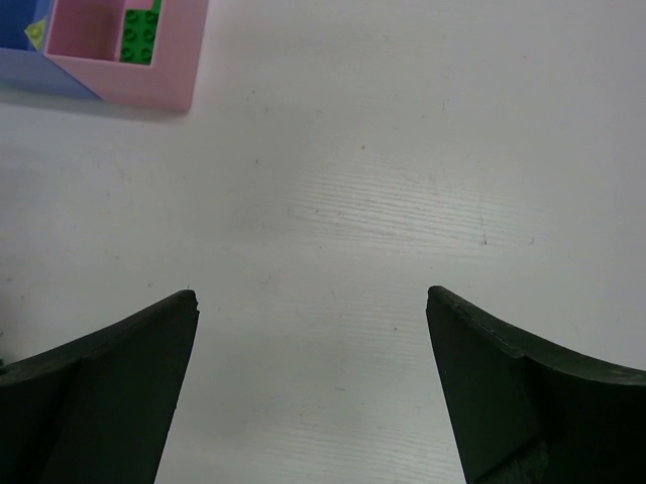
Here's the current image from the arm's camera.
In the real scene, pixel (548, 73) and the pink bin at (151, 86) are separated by 31.6 cm, point to point.
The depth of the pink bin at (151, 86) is 28.3 cm.
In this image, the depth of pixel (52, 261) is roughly 32.0 cm.
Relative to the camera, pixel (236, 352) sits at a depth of 31.4 cm.
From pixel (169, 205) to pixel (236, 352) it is 13.1 cm.
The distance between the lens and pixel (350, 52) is 33.2 cm.
